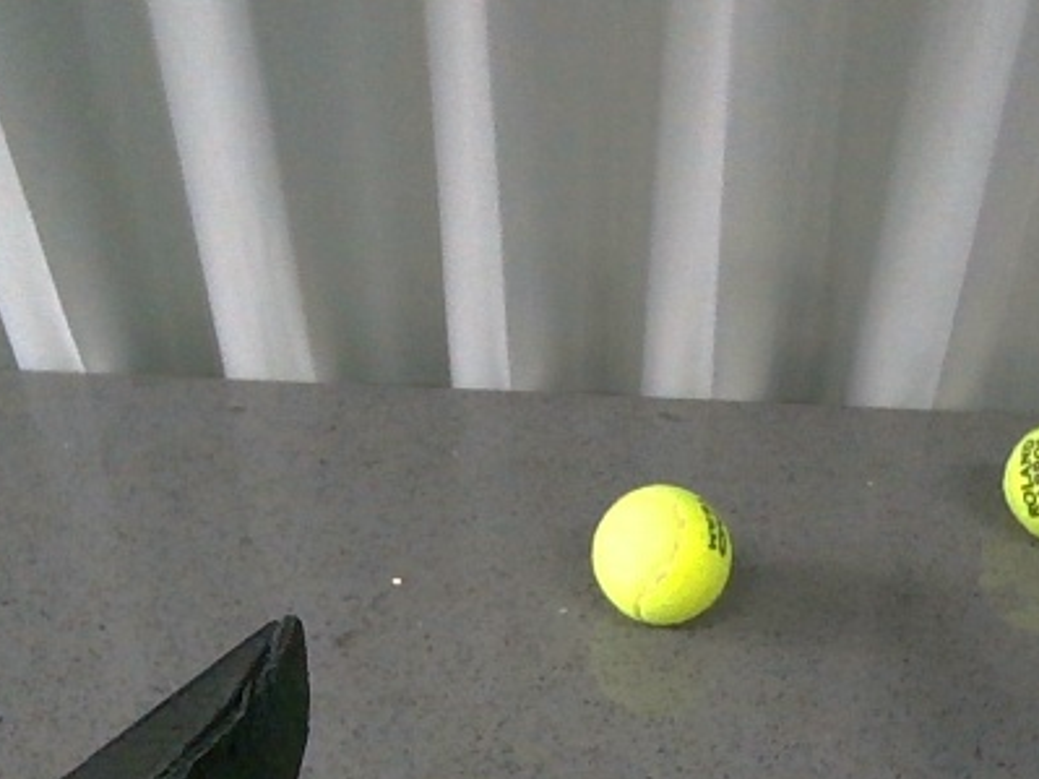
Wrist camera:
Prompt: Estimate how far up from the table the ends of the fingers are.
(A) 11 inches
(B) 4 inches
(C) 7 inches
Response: A

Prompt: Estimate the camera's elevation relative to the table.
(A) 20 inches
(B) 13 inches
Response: B

